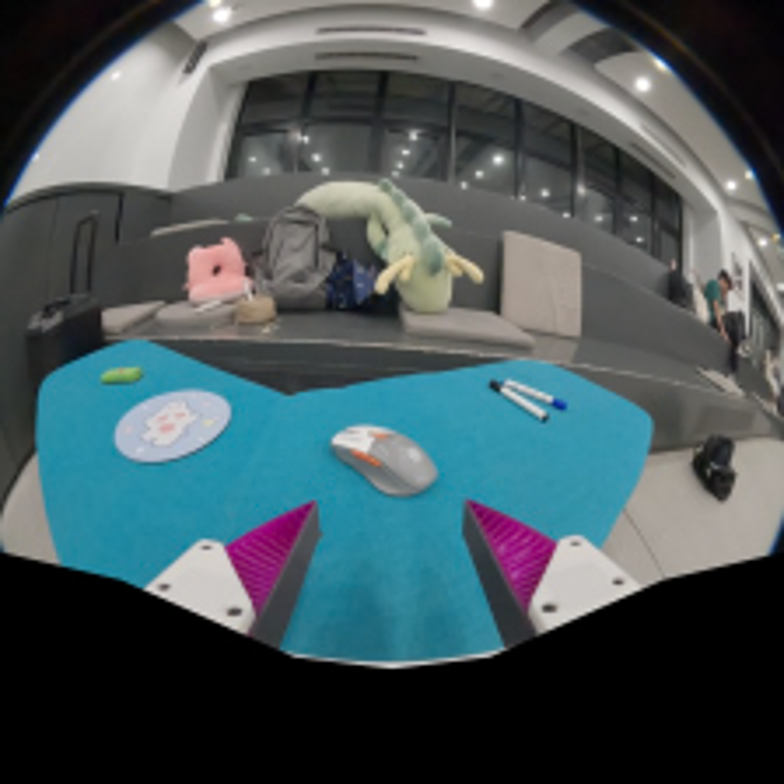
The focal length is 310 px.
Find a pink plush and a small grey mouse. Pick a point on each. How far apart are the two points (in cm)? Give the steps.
Pink plush: pixel (215, 271), depth ≈ 112.5 cm
Small grey mouse: pixel (390, 460), depth ≈ 30.5 cm
Difference in the image plane ≈ 99.3 cm
Depth difference = 112.5 - 30.5 = 82.0 cm
Total distance = sqrt(difference in the image plane^2 + depth difference^2) = sqrt(99.3^2 + 82.0^2) = 128.8 cm
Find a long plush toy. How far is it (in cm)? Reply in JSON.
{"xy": [421, 267], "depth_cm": 98.5}
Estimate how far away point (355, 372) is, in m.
0.83
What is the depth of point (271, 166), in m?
2.07
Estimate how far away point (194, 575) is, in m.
0.07
